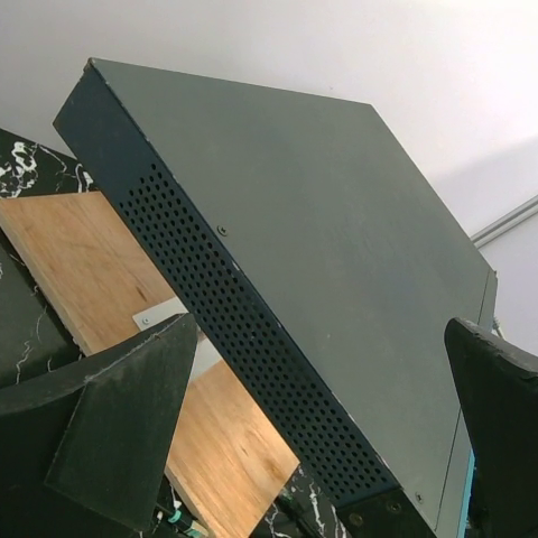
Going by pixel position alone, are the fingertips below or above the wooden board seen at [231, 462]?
above
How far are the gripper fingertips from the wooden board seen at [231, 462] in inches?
16.1 inches
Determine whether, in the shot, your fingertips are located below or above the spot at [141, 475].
above
